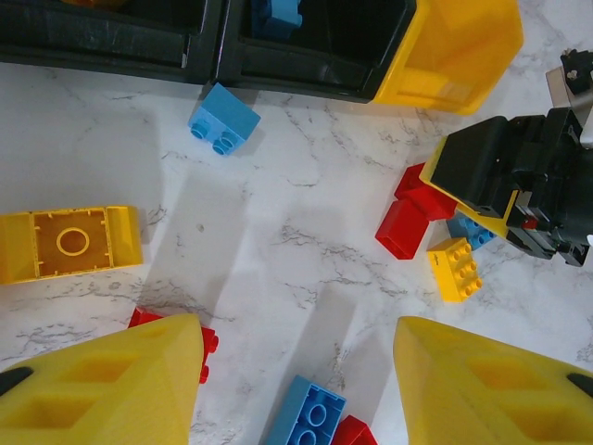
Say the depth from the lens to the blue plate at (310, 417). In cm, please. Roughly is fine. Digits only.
22
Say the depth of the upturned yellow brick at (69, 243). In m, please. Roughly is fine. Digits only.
0.17
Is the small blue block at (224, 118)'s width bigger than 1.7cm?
Yes
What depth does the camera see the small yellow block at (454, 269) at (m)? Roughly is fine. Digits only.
0.30
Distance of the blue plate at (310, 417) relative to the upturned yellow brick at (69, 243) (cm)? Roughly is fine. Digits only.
17
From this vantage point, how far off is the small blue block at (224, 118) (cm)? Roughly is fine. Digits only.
20
